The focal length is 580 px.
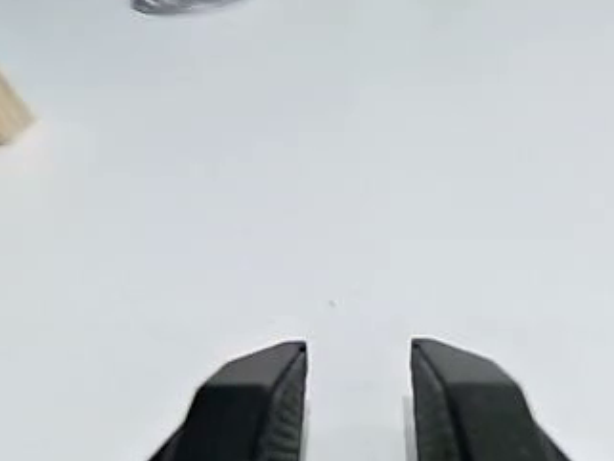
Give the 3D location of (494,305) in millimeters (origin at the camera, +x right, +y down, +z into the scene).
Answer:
(43, 17, 128)

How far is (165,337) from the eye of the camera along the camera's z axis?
13.3cm

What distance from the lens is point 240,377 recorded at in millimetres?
89

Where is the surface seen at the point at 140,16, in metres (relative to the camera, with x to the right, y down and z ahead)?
(-0.078, -0.100, 0.305)

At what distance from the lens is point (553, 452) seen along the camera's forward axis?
0.07m

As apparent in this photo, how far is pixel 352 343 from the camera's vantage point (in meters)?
0.12

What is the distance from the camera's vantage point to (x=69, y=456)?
110 mm

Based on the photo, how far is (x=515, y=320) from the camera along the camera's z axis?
125 millimetres

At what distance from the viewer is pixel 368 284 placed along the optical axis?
138mm

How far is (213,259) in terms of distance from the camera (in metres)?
0.15

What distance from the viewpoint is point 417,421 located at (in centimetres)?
10.1
